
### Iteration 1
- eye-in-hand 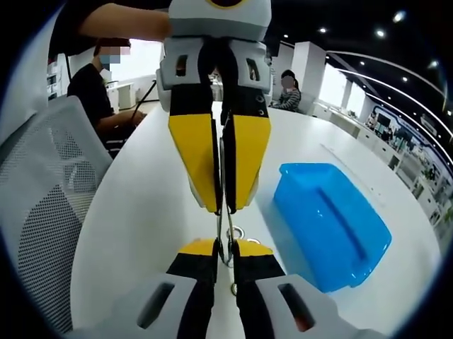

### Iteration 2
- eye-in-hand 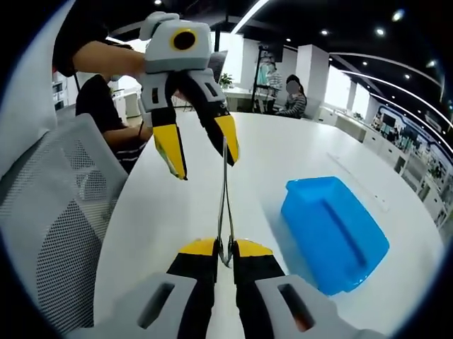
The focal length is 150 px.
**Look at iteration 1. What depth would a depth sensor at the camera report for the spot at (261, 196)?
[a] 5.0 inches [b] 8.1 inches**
[b]

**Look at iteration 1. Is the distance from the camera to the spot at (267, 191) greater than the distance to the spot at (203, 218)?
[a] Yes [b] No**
[a]

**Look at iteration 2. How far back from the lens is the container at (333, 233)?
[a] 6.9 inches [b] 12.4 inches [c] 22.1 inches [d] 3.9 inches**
[a]

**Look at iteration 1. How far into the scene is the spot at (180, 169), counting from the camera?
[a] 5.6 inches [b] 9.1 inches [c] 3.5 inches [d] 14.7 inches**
[b]

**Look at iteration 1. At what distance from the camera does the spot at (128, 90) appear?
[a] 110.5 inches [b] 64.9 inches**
[a]

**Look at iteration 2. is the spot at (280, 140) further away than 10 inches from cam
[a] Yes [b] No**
[a]

